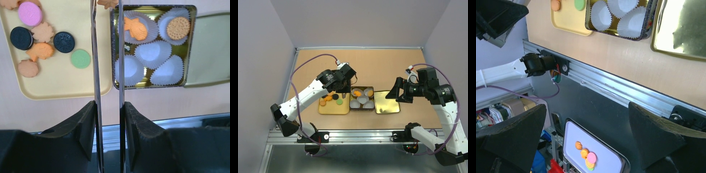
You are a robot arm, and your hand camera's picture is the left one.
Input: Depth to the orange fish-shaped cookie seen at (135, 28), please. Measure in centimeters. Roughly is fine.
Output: about 30 centimeters
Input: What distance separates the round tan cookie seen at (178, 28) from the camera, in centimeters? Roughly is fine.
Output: about 30 centimeters
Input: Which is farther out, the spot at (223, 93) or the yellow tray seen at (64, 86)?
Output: the spot at (223, 93)
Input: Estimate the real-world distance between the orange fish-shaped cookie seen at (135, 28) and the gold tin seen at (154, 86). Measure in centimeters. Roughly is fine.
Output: about 14 centimeters
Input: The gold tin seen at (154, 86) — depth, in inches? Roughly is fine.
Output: about 13 inches
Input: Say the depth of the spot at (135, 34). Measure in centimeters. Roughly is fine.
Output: about 31 centimeters
